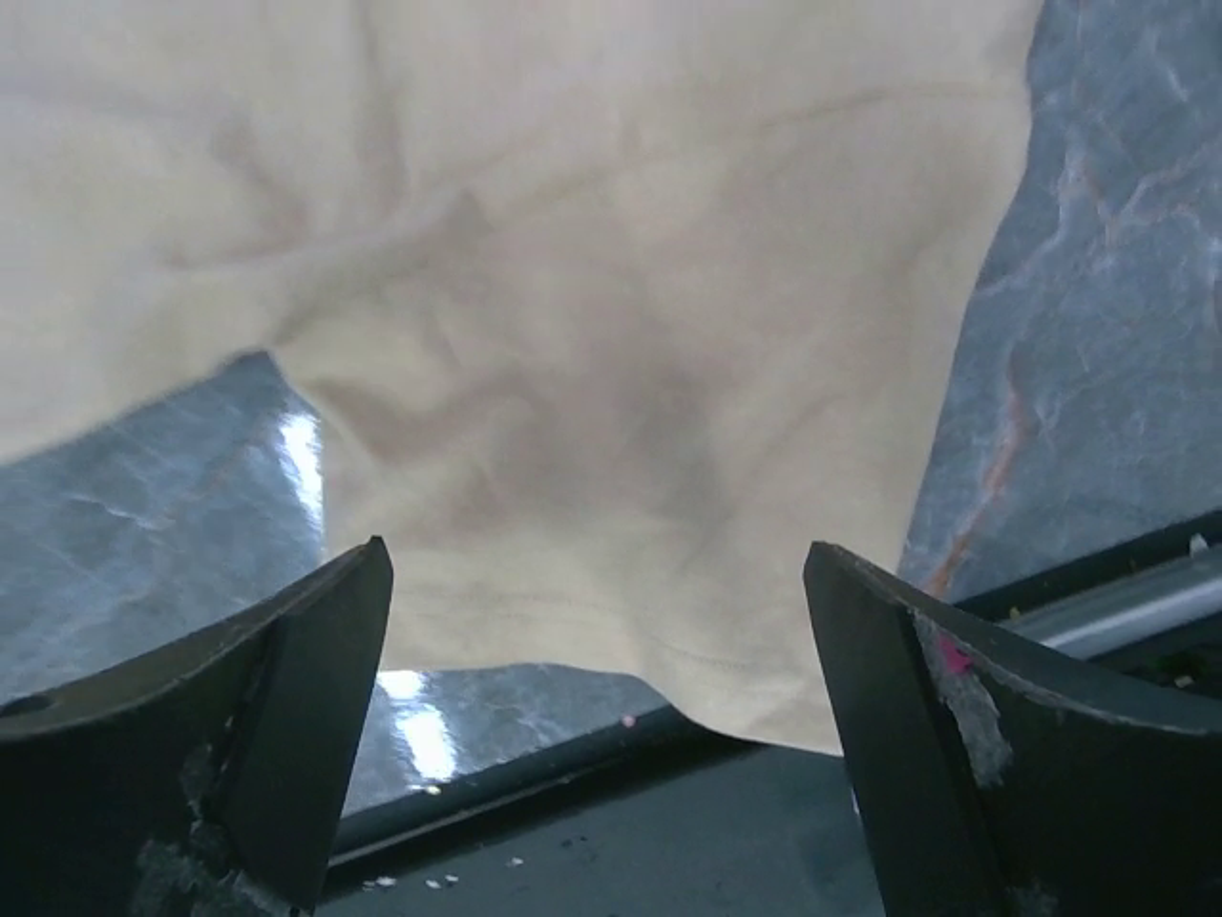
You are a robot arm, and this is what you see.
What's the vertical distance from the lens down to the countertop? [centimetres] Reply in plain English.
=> The camera is 21.1 centimeters above the countertop.
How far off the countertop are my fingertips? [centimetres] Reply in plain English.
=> The fingertips are 6.6 centimeters off the countertop.
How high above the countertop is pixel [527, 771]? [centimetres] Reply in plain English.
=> Measured up from the countertop, pixel [527, 771] is at 0.0 centimeters.
